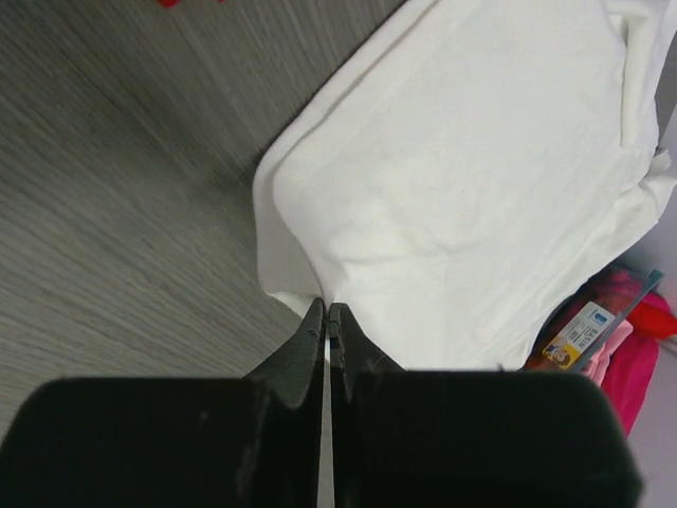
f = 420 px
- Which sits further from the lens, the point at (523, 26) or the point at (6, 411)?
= point at (523, 26)
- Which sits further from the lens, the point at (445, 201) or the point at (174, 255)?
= point at (445, 201)
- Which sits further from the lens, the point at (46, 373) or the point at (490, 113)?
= point at (490, 113)
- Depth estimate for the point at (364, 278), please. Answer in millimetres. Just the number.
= 271
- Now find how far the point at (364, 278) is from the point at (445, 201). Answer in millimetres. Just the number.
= 78
